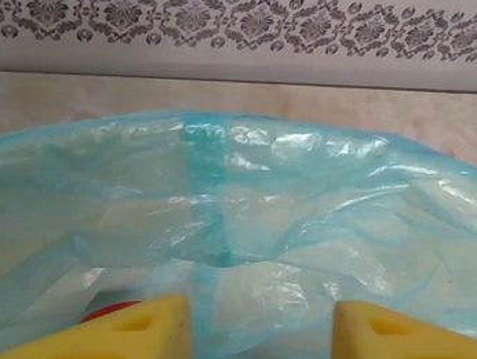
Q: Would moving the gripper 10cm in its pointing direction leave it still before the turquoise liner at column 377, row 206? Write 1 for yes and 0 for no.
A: 0
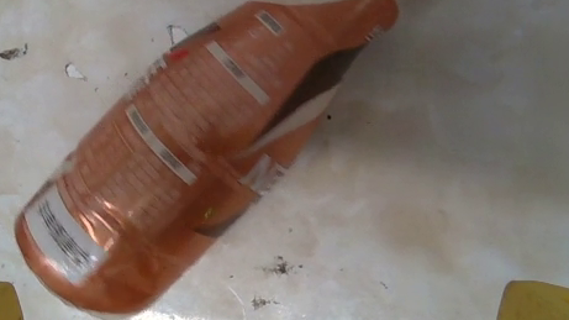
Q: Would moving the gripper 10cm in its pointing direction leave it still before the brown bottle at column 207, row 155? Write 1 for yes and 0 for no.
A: 0
